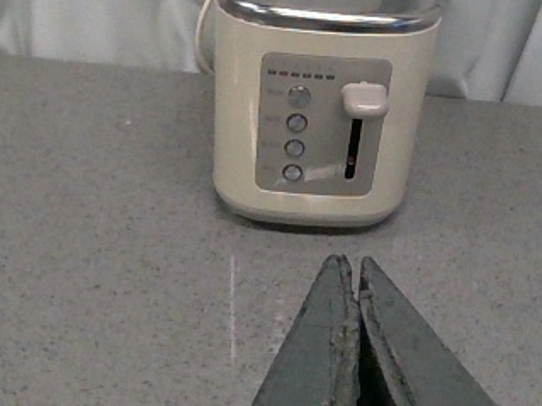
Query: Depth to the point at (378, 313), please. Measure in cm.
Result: 8.5 cm.
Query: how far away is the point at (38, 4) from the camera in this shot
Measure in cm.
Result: 71.0 cm.
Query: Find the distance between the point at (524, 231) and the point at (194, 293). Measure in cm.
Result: 26.9 cm.
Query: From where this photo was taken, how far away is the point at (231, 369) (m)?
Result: 0.422 m.
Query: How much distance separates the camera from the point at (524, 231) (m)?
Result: 0.546 m.
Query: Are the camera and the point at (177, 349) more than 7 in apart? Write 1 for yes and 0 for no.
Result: 1
